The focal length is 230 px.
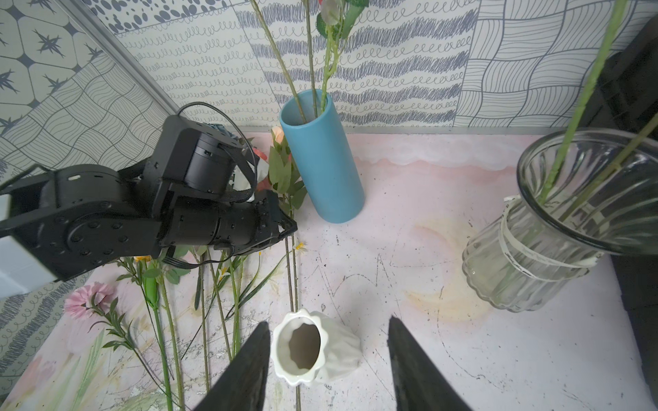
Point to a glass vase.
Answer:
(534, 256)

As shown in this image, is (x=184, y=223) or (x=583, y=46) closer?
(x=184, y=223)

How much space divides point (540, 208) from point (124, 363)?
63.5cm

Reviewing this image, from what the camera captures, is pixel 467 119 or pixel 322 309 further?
pixel 467 119

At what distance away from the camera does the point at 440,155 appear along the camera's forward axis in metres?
0.455

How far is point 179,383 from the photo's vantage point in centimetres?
36.9

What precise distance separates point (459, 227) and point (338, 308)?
0.761 ft

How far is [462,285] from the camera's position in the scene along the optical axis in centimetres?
33.7

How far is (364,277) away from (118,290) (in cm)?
53.9

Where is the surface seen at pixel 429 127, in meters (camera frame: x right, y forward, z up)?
(0.234, 0.517, 0.155)

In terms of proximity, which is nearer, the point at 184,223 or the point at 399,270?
the point at 184,223

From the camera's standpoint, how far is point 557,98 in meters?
0.397

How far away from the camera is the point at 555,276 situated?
0.210 m

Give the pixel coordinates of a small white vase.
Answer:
(314, 347)

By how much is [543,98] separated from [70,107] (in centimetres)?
98.5

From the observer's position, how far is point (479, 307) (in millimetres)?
318

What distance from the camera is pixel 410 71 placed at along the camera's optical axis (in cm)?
43.2

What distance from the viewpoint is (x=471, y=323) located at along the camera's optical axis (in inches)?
12.29

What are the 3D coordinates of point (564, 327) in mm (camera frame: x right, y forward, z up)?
(296, 285, -147)
